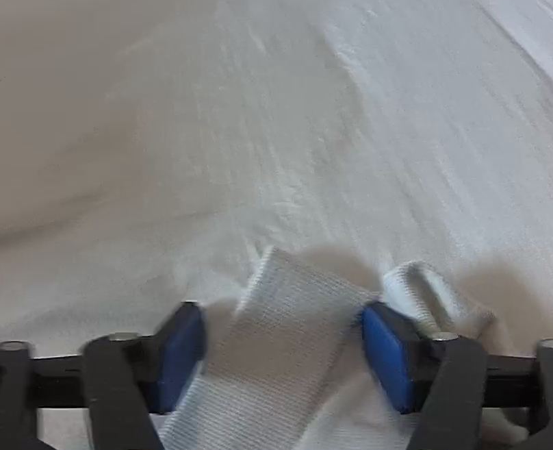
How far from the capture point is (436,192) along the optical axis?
17.5 cm

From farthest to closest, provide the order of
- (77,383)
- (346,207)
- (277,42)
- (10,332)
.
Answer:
(277,42)
(346,207)
(10,332)
(77,383)

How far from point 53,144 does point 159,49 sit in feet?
0.230

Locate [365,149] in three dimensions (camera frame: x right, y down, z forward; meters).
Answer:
(0.033, -0.028, 0.187)

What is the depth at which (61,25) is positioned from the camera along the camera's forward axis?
243 mm

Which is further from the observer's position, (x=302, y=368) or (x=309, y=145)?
(x=309, y=145)

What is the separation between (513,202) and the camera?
0.567 ft

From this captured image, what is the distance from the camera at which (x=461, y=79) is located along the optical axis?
0.213 metres

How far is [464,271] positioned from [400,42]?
4.91 inches

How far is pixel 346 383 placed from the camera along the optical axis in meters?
0.130

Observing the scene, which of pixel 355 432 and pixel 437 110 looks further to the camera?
pixel 437 110

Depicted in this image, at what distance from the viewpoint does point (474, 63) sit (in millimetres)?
220

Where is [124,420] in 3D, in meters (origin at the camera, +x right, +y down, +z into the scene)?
(-0.023, 0.030, 0.071)

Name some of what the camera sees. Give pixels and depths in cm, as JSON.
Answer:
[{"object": "white ribbed garment", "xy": [278, 347], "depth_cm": 13.6}, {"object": "wide bed", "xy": [285, 11], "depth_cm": 24.3}]

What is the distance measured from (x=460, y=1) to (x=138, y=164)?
0.651 feet

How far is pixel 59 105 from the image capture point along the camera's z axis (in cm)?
20.5

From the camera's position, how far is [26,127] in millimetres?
197

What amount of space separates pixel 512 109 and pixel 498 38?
0.058m
